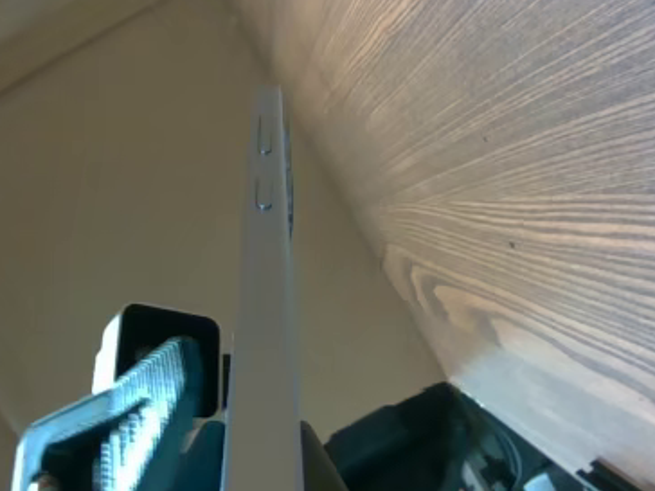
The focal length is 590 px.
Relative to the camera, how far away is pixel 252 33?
0.740m

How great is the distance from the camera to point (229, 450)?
0.068 m

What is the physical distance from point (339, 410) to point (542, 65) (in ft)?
2.211

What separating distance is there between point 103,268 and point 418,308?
0.432 metres

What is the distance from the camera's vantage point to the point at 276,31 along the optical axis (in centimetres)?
62.6

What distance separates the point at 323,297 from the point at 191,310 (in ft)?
0.610

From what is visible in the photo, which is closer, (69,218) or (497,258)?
(497,258)

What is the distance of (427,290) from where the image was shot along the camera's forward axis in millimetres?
673

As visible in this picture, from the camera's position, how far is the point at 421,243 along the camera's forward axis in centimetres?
57.9

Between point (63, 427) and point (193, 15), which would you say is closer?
point (63, 427)

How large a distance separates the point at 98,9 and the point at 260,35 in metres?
0.239

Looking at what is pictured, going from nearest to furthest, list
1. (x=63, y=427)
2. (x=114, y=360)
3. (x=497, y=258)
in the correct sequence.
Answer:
1. (x=63, y=427)
2. (x=114, y=360)
3. (x=497, y=258)

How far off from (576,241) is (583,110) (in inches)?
3.40

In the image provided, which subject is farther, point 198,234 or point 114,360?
point 198,234

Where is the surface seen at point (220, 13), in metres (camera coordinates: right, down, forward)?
(-0.147, -0.318, 0.781)

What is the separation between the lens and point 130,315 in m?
0.218

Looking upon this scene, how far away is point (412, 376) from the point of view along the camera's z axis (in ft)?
2.818

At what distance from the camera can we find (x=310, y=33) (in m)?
0.522

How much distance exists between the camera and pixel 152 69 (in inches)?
30.52

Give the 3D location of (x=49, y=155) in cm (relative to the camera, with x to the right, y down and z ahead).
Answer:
(-38.6, -12.5, 76.8)

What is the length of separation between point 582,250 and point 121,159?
637 millimetres

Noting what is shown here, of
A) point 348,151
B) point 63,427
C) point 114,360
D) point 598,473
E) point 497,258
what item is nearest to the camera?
point 63,427

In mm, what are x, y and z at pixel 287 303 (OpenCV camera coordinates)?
(-6, 9, 89)
